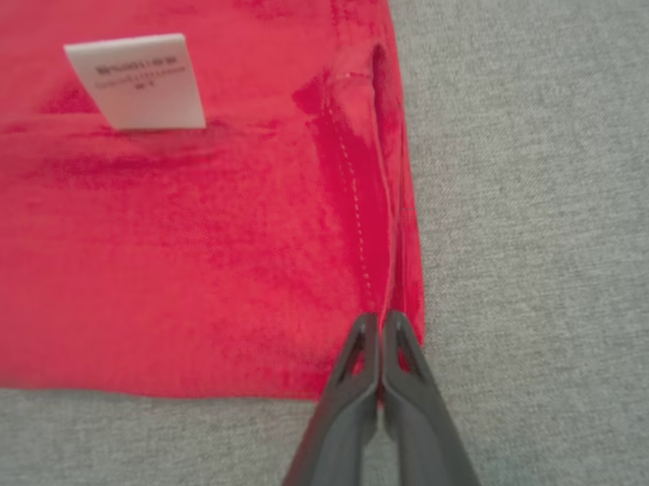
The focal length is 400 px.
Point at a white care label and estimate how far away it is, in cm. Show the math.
Position in the image: (135, 74)
Endpoints: (87, 91), (194, 79)
Size in the image = √((194 − 87)² + (91 − 79)²) = 108 px
True size ≈ 2.8 cm
Distance = focal length × true size / size in the image = 400 × 2.8 / 108 = 10.4 cm
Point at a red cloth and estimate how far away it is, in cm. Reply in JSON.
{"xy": [81, 254], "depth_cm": 12.0}
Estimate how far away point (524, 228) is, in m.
0.119
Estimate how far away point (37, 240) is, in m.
0.122
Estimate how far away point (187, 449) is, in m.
0.110
